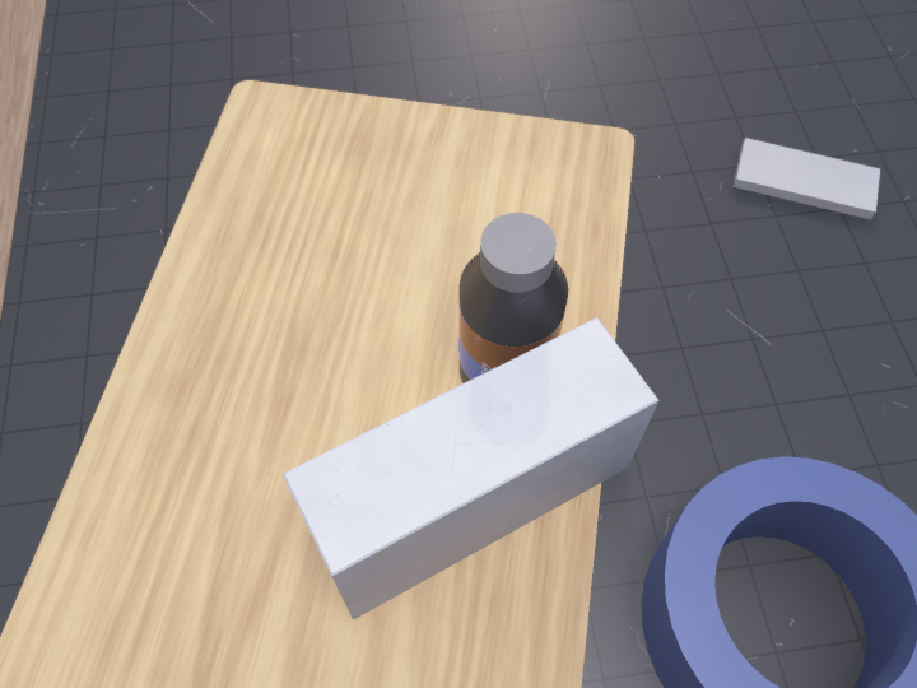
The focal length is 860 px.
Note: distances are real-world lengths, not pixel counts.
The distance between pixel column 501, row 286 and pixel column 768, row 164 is 9.0 inches.
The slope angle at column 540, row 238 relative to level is 0°.
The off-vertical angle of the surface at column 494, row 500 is 0°.
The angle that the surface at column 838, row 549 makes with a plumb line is 0°.
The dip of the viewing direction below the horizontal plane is 60°.
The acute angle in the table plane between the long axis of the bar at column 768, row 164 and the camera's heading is 72°.
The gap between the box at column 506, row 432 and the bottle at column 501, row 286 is 0.3 inches.
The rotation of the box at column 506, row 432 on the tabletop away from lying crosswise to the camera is 29°.
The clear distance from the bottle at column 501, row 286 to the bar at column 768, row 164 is 6.0 inches.
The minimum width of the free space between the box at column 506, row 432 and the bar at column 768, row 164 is 6.5 inches.
